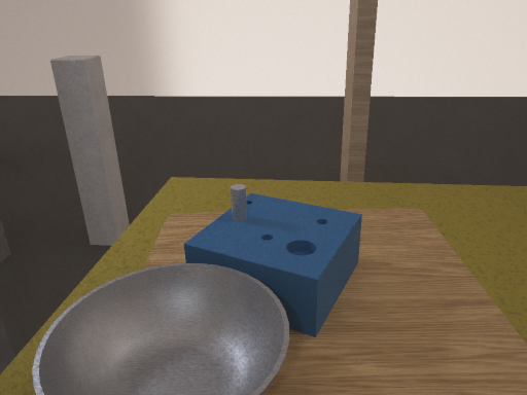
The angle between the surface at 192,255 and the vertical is 0 degrees.
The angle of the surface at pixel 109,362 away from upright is 55 degrees.
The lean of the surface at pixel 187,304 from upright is 41 degrees.
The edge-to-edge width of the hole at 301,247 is 2.2 cm.
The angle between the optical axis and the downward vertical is 66 degrees.
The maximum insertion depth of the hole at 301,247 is 1.0 cm.
